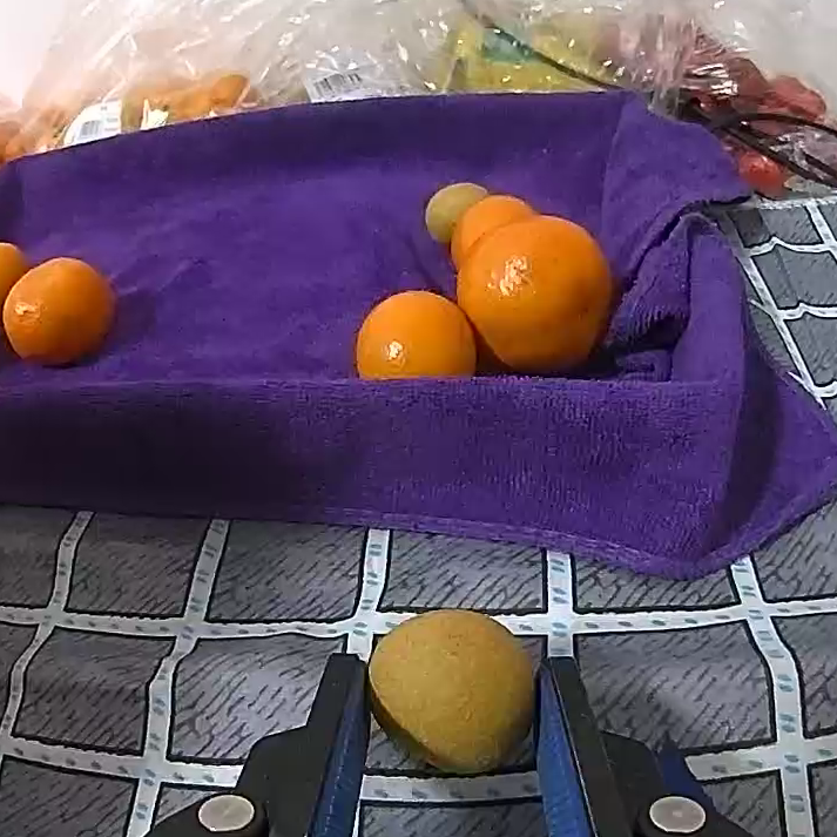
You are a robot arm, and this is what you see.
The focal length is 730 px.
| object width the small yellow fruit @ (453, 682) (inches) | 1.0 |
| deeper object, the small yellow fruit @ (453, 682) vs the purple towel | purple towel |
